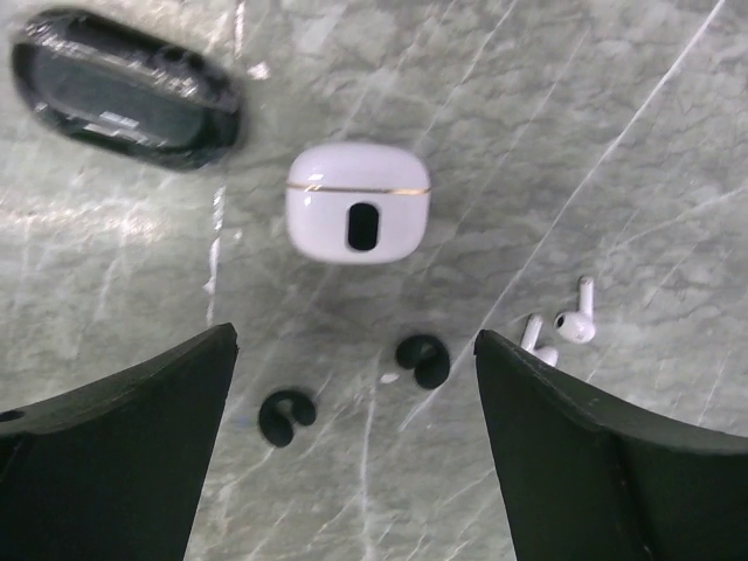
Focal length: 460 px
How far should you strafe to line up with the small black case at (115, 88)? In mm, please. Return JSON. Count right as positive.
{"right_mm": -72}
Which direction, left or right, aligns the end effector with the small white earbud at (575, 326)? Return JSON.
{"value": "right"}
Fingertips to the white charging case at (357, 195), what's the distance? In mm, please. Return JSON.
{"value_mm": 50}
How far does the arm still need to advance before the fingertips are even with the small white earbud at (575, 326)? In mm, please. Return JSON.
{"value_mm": 43}
